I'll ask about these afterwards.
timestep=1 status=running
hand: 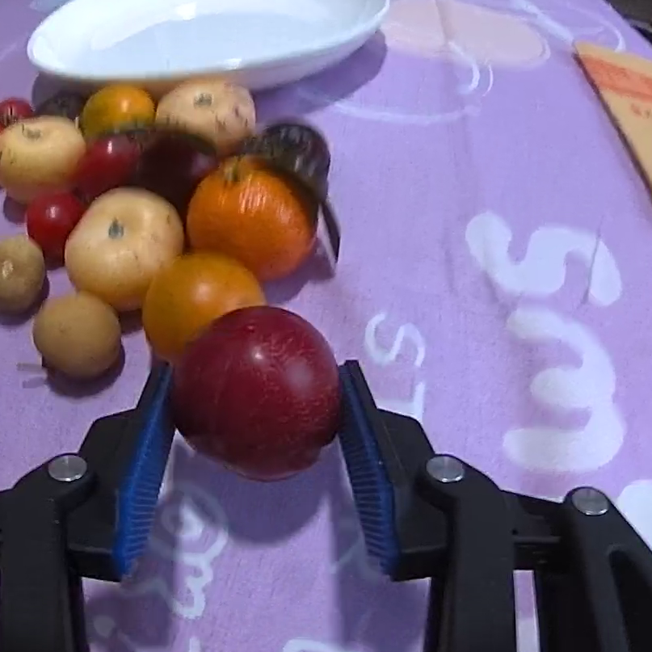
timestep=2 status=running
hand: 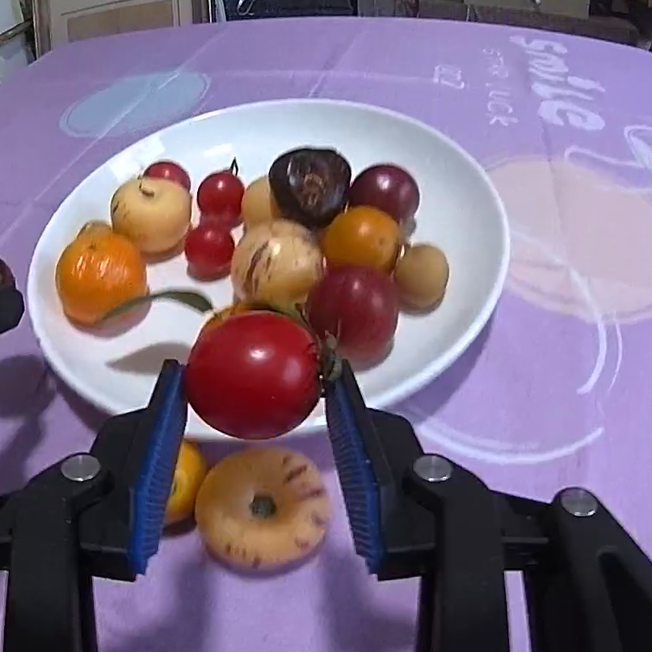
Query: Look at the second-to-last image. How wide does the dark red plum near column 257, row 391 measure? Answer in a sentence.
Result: That'd be about 1.5 inches.
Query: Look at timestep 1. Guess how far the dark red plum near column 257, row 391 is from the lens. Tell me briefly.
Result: 3.8 inches.
